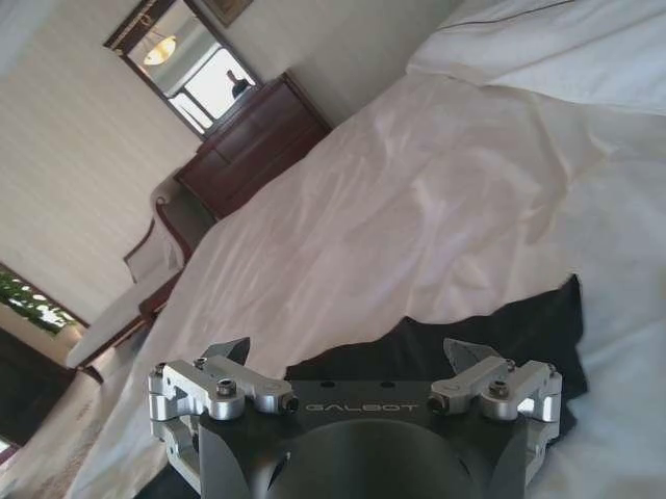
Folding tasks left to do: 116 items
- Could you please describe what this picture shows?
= A robotic gripper is held over a bed with pale bedding and a dark piece of cloth on it, in a room with a mirror, a wooden cabinet and a chaise-like seat in the background.
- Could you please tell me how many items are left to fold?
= There are 116 items left to fold.
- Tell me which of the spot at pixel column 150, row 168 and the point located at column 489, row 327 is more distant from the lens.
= spot at pixel column 150, row 168
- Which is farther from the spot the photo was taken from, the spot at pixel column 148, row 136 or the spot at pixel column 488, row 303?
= spot at pixel column 148, row 136
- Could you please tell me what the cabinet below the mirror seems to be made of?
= It seems to be made of dark reddish-brown wood.
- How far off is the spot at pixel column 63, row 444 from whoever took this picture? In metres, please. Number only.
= 3.10
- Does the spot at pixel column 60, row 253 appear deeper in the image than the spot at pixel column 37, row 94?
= yes
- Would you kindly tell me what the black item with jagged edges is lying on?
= It is lying on the bed, on top of the pale bedding.
